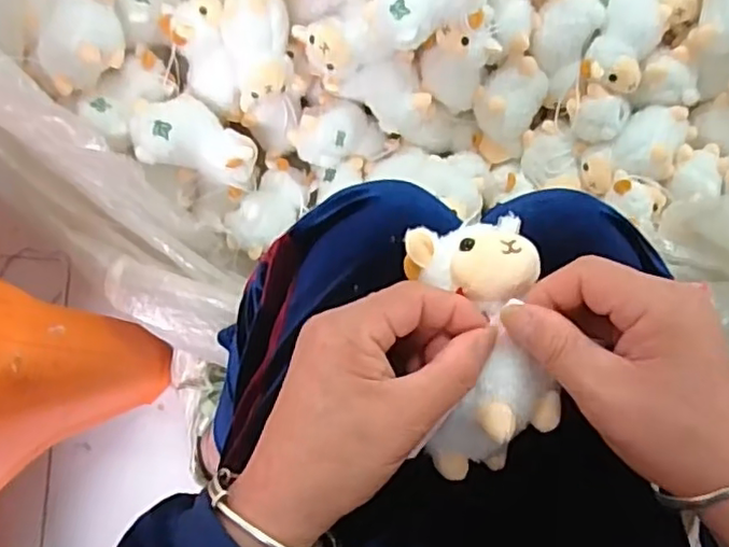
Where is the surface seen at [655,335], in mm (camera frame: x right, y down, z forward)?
(120, 25, 262)

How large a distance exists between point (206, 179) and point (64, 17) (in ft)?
0.622

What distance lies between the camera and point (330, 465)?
268mm

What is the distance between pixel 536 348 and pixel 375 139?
20.59 inches

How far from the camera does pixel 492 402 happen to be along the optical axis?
0.991ft

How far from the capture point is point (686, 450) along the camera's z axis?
25.6 cm

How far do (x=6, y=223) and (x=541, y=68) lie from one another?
642 mm

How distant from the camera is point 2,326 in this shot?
51.1 cm

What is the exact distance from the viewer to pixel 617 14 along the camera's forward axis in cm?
67.1

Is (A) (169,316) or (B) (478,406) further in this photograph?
(A) (169,316)

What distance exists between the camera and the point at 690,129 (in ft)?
2.257

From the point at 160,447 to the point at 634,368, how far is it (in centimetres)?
66.2

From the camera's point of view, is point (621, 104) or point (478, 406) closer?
point (478, 406)

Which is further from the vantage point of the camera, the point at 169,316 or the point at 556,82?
the point at 556,82

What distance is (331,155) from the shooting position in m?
0.729

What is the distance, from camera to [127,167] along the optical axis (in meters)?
0.593

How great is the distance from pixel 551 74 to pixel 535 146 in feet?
0.250

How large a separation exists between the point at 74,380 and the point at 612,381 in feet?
1.552

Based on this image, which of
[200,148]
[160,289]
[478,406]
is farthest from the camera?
[200,148]

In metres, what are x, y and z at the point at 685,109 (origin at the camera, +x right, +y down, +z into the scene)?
(0.334, -0.170, 0.678)

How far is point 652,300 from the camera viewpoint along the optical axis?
0.871 feet

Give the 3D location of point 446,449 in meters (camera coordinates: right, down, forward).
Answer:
(0.043, 0.092, 0.335)

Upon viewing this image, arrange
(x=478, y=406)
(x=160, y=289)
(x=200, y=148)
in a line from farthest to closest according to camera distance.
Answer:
(x=200, y=148) > (x=160, y=289) > (x=478, y=406)
